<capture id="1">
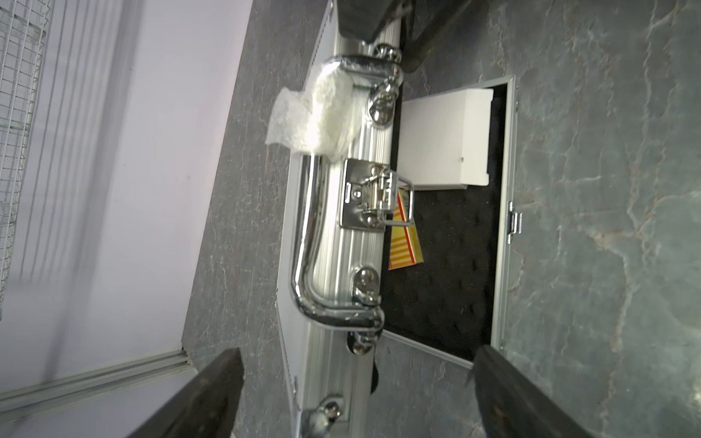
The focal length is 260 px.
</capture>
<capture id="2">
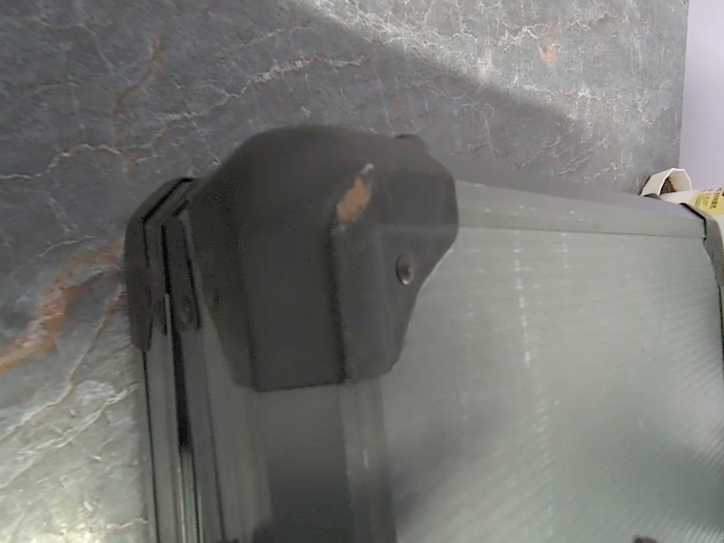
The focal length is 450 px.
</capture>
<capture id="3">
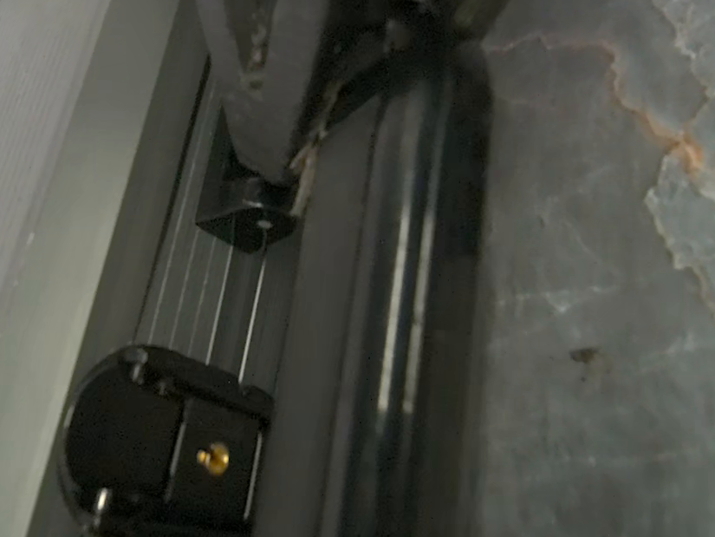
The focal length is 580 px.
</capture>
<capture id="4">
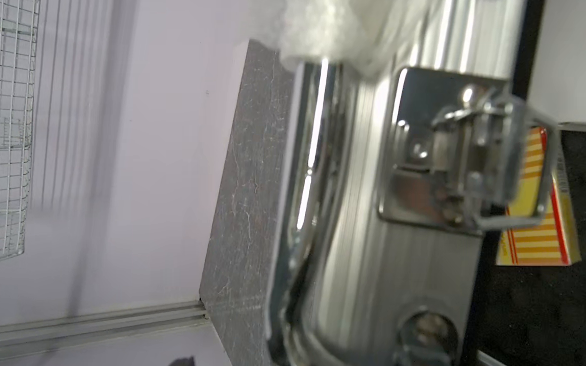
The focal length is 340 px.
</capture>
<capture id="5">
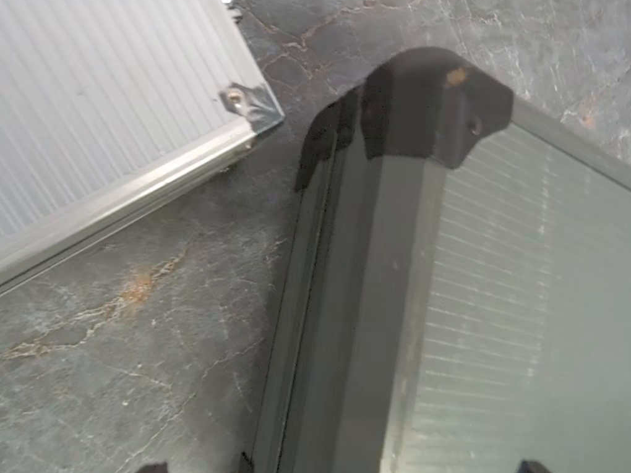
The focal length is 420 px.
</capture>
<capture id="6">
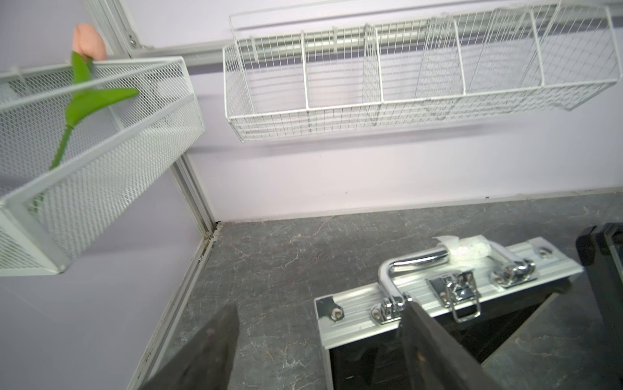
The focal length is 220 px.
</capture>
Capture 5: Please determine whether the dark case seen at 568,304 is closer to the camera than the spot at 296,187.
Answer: yes
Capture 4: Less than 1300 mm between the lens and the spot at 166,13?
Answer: yes
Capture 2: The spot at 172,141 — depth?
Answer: About 170 mm from the camera.
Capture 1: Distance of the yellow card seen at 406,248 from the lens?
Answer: It's about 243 mm away.
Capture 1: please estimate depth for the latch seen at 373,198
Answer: Close to 104 mm.
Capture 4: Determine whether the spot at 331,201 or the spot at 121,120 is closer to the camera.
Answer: The spot at 331,201 is nearer the lens.
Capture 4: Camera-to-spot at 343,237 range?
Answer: It's about 72 mm away.
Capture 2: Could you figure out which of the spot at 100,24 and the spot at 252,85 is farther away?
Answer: The more distant is the spot at 252,85.
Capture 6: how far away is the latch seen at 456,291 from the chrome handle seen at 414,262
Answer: They're about 33 mm apart.
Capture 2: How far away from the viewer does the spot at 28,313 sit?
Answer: Around 147 mm.
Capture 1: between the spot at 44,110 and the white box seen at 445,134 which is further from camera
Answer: It's the spot at 44,110.
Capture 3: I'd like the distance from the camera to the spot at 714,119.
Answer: The depth is 143 mm.
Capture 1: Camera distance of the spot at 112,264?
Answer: It's about 513 mm away.
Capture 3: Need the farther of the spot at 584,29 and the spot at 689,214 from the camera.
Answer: The spot at 584,29 is further.
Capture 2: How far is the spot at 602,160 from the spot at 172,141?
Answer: Approximately 347 mm.
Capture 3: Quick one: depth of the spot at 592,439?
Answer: Around 133 mm.
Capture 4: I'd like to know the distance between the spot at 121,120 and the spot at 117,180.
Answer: About 93 mm apart.
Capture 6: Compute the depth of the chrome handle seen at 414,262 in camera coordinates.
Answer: Somewhere near 177 mm.
